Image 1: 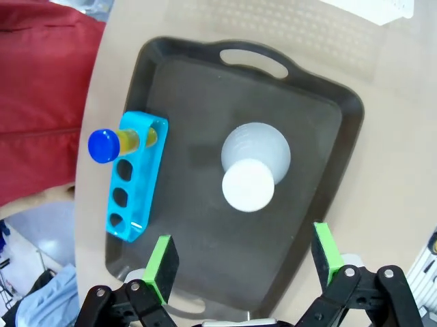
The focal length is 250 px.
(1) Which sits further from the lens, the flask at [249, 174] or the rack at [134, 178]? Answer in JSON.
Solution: {"value": "rack"}
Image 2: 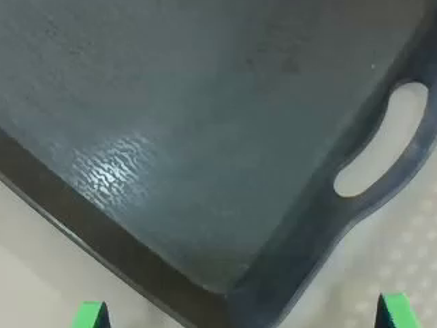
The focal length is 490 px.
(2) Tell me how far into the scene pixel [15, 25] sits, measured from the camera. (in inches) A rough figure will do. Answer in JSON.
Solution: {"value_in": 10}
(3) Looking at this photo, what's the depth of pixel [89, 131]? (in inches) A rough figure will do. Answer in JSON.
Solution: {"value_in": 10}
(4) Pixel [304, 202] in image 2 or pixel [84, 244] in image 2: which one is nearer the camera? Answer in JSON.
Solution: {"value": "pixel [84, 244] in image 2"}
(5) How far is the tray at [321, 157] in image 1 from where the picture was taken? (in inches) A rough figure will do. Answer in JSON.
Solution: {"value_in": 12}
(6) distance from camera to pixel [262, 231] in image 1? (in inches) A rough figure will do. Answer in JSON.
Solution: {"value_in": 13}
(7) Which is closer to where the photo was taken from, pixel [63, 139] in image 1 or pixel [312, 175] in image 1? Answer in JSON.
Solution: {"value": "pixel [312, 175] in image 1"}
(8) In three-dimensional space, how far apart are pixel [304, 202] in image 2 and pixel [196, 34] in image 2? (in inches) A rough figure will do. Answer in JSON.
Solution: {"value_in": 4}
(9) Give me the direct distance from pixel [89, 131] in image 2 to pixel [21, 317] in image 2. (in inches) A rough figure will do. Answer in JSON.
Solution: {"value_in": 4}
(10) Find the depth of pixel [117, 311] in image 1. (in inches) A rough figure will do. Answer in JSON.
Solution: {"value_in": 3}
